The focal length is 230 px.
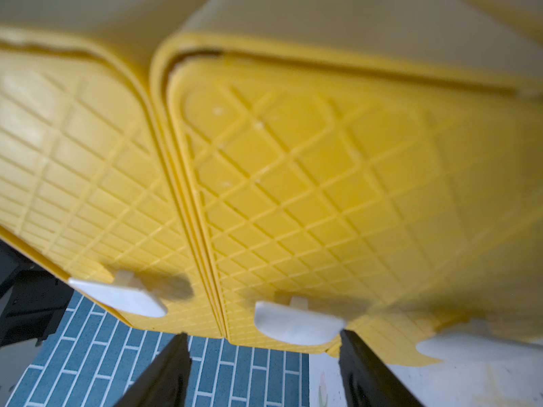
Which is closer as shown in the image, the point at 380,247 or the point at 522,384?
the point at 380,247

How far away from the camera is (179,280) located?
10.5 cm

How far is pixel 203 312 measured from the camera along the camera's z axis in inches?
5.36

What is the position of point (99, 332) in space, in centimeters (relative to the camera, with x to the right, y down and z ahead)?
(-44.8, 31.4, 55.7)

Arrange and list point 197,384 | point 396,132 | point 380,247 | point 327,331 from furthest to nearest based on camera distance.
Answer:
1. point 197,384
2. point 327,331
3. point 380,247
4. point 396,132

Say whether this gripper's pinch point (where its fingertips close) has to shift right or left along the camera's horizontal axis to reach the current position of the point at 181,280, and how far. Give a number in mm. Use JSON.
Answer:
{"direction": "left", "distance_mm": 38}

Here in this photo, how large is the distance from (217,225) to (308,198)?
28 mm

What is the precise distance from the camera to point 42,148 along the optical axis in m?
0.050

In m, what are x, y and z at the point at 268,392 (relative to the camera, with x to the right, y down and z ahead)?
(-0.008, 0.420, 0.532)

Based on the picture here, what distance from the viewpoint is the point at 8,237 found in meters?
0.080

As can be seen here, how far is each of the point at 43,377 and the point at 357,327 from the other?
75.8 cm

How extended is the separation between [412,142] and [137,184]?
6.1 centimetres

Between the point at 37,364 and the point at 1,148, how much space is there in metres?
0.769

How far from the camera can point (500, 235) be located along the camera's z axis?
2.16 inches

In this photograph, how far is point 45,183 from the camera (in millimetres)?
58

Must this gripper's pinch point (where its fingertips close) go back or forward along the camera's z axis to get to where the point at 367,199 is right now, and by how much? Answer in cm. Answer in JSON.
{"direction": "back", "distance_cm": 4.2}

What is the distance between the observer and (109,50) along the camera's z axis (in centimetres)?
3.9

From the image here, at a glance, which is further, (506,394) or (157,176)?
(506,394)

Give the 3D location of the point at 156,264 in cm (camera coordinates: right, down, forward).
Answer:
(-5.0, 2.5, 9.5)

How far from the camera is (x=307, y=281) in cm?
9.1

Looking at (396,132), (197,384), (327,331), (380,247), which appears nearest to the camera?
(396,132)

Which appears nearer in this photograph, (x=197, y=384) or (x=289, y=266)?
(x=289, y=266)

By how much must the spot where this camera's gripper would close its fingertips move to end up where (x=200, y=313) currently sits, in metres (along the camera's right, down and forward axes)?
(-0.040, 0.011, 0.045)

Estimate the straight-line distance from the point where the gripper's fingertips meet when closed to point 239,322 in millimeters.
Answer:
54

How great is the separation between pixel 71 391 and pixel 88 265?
0.653m

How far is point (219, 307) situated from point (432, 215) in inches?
4.33

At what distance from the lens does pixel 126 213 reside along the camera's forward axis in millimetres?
65
